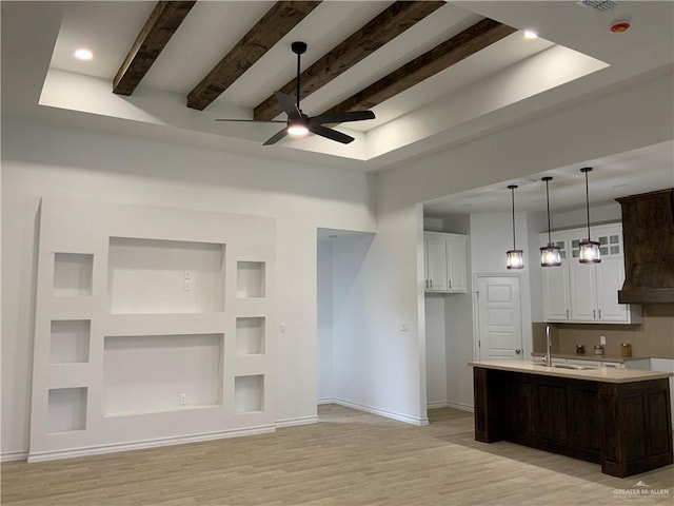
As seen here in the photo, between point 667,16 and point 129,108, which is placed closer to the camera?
point 667,16

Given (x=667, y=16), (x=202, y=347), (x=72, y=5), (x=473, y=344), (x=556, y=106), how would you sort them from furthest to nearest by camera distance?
(x=473, y=344) > (x=202, y=347) > (x=556, y=106) > (x=72, y=5) > (x=667, y=16)

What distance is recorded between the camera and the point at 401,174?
754cm

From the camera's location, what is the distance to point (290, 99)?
4422mm

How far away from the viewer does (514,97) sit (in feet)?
17.1

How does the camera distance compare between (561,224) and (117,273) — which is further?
(561,224)

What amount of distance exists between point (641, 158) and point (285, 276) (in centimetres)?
423

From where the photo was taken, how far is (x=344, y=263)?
8.53 m

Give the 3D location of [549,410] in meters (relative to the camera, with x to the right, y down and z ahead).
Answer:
(2.22, 1.64, 5.72)

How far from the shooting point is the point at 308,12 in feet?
13.4

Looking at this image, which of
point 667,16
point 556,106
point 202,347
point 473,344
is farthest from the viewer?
point 473,344

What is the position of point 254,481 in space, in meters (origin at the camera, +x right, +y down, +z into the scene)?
(-0.72, 1.99, 4.77)

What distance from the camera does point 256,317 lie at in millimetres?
6758

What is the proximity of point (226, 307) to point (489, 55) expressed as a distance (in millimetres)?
3926

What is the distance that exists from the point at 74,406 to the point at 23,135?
2.87 metres

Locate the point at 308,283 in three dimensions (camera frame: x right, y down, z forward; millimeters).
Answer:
(-386, 400, 7293)

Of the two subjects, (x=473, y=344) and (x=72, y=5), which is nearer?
(x=72, y=5)

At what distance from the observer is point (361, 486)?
4.63 metres

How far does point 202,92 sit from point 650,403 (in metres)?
5.35

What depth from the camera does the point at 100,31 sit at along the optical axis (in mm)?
4617

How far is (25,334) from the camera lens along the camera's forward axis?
5508 mm

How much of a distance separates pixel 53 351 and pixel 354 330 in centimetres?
411

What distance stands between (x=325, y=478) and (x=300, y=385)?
2.29m
